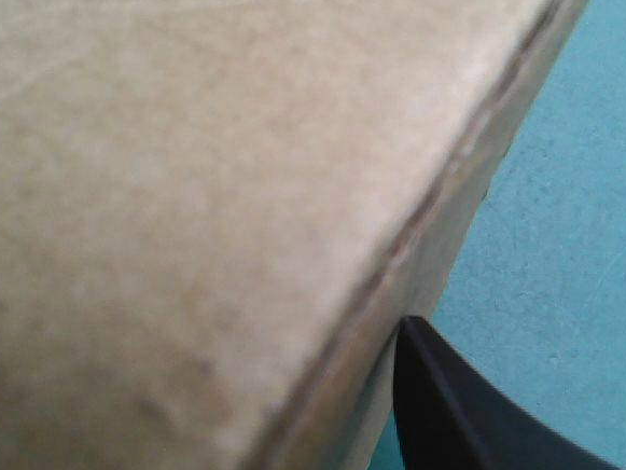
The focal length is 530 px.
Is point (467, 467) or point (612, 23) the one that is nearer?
point (467, 467)

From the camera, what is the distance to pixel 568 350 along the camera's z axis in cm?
20.9

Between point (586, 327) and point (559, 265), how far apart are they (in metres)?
0.025

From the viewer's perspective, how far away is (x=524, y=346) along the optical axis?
210 mm

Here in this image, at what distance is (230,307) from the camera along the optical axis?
7.2cm

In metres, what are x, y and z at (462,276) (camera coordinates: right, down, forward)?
(0.061, 0.017, 0.220)

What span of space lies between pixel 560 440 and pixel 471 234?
0.510ft

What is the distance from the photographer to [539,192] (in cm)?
22.8

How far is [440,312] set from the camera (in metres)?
0.216

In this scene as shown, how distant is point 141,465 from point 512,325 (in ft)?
0.587

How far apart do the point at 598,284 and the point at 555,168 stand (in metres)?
0.051

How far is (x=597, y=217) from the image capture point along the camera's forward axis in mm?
223

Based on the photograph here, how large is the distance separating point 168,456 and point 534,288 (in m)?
0.185

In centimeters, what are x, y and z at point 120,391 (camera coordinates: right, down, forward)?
(-2.4, 1.9, 6.7)

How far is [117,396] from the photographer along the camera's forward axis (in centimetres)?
6.7

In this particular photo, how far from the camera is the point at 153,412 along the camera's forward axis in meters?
0.066

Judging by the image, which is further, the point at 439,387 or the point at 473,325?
the point at 473,325

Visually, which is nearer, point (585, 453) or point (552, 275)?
point (585, 453)

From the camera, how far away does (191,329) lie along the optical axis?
0.232 feet

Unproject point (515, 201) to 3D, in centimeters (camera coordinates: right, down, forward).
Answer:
(8.6, -1.5, 22.8)
